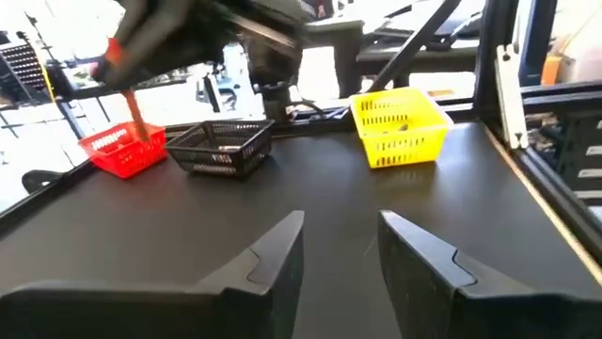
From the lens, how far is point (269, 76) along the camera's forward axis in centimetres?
52.9

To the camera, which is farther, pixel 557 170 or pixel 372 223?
pixel 557 170

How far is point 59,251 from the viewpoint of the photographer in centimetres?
38.4

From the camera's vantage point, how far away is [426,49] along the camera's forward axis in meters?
0.692

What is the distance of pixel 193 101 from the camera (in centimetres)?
287.2

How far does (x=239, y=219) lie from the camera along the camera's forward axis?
37.8 cm

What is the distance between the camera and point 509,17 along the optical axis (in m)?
0.417

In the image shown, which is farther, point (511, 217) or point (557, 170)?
point (557, 170)

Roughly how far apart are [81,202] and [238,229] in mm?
309

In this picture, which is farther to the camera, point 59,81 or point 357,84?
point 59,81

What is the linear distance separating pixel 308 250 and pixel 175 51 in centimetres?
21.6

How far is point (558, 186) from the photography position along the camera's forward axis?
0.320 meters

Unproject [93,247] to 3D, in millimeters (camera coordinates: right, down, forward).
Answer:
(-265, 94, 380)

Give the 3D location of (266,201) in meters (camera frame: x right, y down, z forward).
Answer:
(-0.049, 0.038, 0.402)

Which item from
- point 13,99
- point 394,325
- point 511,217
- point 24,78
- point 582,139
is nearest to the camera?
point 394,325

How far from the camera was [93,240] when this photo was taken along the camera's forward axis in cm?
39.4

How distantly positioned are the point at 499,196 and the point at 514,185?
0.095 feet

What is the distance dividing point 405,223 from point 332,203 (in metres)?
0.283

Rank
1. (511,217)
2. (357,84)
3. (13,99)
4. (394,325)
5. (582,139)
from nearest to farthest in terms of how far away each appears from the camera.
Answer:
(394,325)
(511,217)
(582,139)
(357,84)
(13,99)

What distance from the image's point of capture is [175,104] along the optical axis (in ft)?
9.311

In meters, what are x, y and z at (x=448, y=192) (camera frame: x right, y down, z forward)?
(0.168, 0.023, 0.353)

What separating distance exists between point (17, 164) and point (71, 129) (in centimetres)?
128.9

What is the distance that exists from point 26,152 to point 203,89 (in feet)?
8.562
